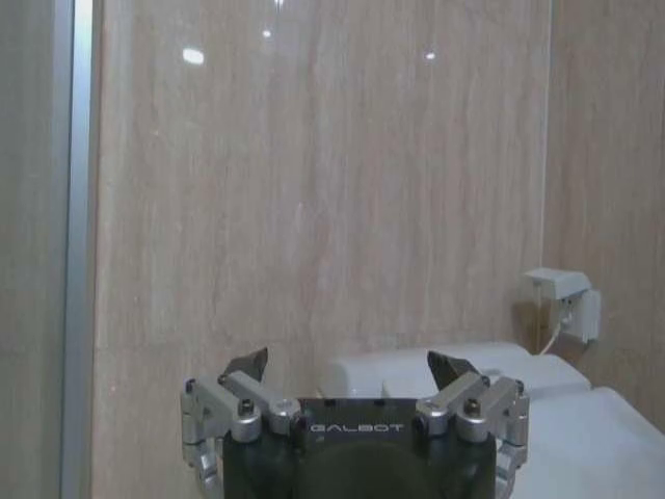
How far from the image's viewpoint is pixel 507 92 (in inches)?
35.45

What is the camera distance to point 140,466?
21.77 inches

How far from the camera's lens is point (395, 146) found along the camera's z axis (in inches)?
29.63

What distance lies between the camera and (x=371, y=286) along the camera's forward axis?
0.73 metres

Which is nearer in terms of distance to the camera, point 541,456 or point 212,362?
point 541,456

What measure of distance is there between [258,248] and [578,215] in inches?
32.17

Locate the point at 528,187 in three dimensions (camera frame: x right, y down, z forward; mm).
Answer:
(531, -145, 931)

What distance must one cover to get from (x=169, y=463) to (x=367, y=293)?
43.4cm

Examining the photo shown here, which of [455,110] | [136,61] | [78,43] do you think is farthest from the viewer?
[455,110]

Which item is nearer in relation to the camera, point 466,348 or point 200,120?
point 200,120

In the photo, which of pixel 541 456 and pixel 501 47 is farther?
pixel 501 47

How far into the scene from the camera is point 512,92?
0.91m

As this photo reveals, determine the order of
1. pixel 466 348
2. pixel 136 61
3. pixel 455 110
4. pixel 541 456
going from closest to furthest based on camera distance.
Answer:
pixel 541 456
pixel 136 61
pixel 466 348
pixel 455 110

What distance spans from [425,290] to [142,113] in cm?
63.0

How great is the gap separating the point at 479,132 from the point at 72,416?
93.4 centimetres

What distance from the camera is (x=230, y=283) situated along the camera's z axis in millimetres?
613

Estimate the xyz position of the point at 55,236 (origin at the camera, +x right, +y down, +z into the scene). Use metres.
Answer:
(-0.406, -0.022, 0.482)

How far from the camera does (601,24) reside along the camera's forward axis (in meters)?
0.85

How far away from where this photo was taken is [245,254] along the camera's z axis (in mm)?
625

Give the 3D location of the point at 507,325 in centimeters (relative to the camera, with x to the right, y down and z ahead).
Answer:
(45.8, 13.9, 90.3)

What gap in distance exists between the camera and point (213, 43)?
610mm

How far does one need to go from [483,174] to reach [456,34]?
27.0 centimetres

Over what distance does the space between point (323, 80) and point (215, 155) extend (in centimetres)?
24.7
